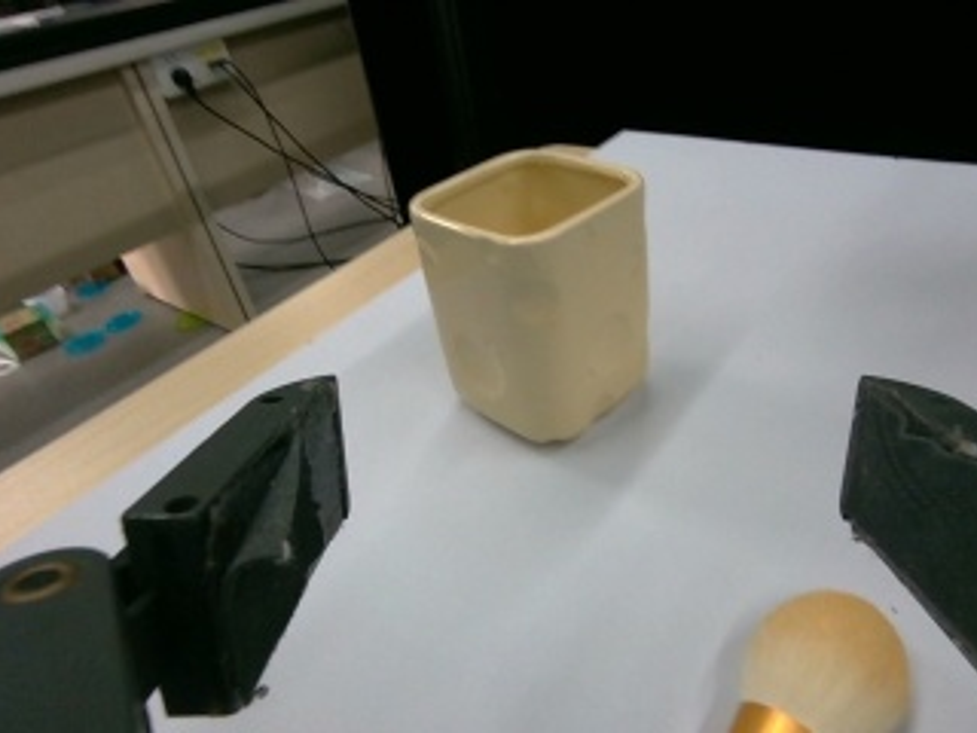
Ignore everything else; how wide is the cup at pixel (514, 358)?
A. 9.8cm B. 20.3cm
A
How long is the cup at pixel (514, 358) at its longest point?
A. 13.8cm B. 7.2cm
A
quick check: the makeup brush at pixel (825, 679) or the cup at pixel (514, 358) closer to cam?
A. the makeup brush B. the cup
A
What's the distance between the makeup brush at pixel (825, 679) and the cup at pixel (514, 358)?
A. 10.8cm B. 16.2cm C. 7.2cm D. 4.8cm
B
